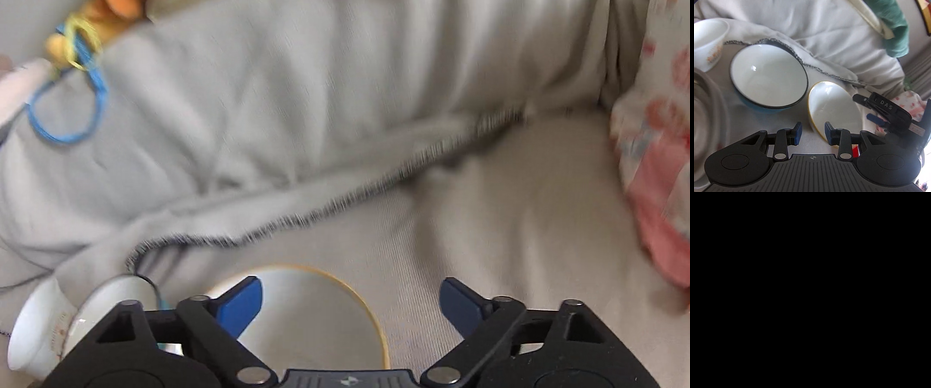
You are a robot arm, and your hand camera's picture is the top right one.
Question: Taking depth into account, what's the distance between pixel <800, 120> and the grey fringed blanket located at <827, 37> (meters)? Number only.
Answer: 0.314

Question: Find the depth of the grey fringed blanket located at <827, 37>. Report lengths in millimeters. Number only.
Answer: 363

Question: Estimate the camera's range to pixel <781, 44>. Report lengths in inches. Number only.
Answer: 11.1

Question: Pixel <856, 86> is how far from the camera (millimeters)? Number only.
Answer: 473

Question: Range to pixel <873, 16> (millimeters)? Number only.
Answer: 278

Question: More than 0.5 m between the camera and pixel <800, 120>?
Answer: Nope.

